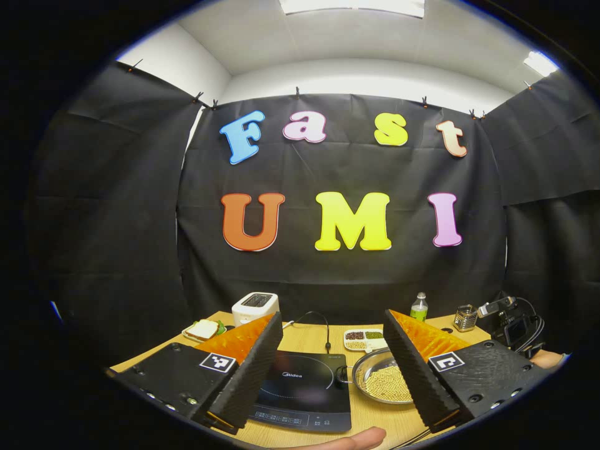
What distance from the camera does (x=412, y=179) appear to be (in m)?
0.839

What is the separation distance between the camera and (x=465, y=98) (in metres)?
0.838

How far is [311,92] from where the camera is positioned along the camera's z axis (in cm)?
103.7

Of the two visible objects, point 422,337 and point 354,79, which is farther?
point 354,79

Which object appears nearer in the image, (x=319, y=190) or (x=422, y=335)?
(x=422, y=335)

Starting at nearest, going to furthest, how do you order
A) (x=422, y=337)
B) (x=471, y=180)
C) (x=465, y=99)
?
(x=422, y=337), (x=471, y=180), (x=465, y=99)

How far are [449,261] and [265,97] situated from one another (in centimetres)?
146.9

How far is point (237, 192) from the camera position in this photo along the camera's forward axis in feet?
3.117

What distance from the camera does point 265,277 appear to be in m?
0.879

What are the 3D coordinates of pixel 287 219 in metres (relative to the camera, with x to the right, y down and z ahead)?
(-0.059, -0.031, 0.912)

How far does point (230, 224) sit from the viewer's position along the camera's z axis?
92.2cm

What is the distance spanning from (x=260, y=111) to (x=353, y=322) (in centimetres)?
137.0

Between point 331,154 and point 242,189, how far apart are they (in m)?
0.474

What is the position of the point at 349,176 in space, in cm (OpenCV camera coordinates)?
(22.8, -26.2, 89.7)

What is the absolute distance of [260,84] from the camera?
124.7 centimetres

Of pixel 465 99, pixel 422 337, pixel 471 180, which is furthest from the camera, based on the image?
pixel 465 99

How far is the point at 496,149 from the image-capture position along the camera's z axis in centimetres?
66.0

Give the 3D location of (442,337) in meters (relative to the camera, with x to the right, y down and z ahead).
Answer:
(0.077, 0.074, 0.074)

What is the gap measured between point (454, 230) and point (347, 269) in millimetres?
561

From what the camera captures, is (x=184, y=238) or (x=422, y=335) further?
(x=184, y=238)

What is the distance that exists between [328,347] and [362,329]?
0.661 ft

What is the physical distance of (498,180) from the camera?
26.74 inches

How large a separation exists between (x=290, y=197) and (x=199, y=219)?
0.480 m
